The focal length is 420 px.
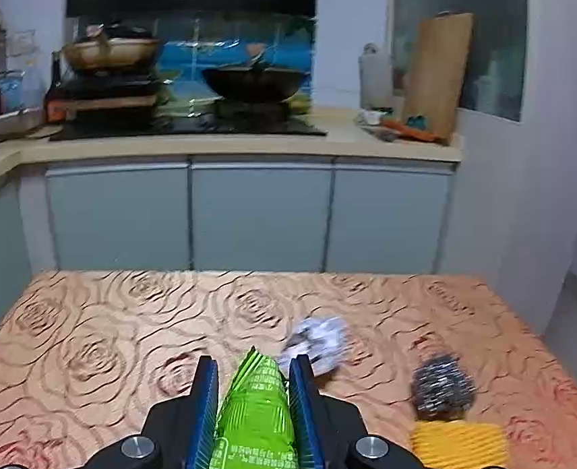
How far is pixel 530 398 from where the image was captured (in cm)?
35.1

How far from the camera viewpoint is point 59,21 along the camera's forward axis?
1185 millimetres

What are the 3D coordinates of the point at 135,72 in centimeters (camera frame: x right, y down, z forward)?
(-42.6, -47.3, 107.2)

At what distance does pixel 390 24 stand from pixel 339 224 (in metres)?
0.929

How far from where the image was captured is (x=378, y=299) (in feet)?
1.716

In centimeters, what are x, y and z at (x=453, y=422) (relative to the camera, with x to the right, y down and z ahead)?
(14.1, 15.3, 30.3)

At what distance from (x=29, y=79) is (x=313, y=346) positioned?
1418 millimetres

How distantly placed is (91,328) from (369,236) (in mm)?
880

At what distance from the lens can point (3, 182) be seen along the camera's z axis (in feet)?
2.574

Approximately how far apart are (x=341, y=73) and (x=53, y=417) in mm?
1522

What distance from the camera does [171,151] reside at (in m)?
0.956

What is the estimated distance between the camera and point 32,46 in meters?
1.189

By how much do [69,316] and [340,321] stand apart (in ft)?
1.006

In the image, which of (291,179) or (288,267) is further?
(288,267)

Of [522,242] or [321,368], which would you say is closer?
[321,368]

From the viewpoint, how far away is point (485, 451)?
272 millimetres

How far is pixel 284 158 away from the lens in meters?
1.031

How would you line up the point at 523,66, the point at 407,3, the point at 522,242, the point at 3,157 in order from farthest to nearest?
the point at 407,3, the point at 522,242, the point at 523,66, the point at 3,157

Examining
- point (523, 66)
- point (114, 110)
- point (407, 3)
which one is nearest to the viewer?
point (523, 66)

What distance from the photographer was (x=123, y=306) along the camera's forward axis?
1.506 ft

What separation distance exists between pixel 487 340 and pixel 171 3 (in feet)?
4.361

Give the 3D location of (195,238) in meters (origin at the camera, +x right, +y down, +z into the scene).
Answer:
(-0.236, 0.008, 1.046)

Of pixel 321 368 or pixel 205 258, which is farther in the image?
pixel 205 258
